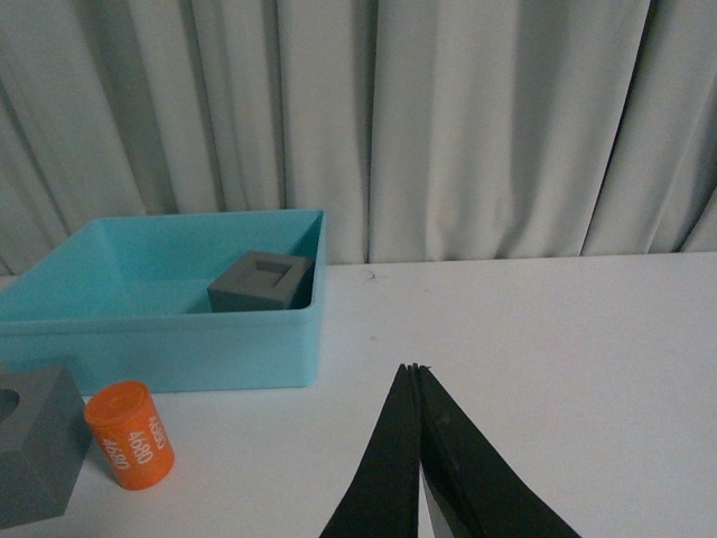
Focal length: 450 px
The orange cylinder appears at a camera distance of thirteen inches.
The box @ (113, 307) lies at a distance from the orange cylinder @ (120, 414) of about twelve inches.
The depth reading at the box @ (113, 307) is twenty-three inches.
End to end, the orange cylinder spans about four inches.
